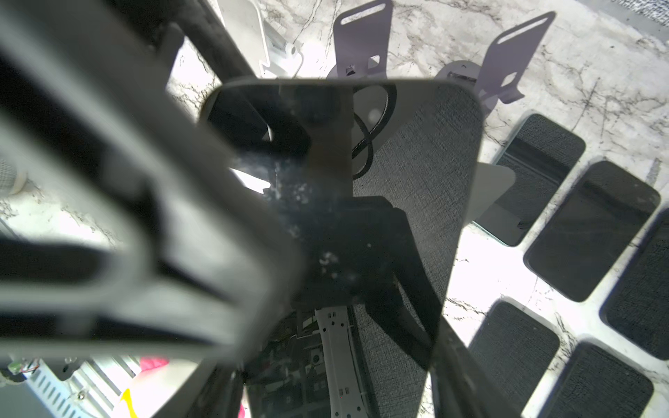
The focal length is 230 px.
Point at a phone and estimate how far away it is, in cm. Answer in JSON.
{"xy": [542, 153], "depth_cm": 27.6}
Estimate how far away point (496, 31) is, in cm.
30.9
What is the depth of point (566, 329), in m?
0.26
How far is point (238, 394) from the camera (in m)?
0.08
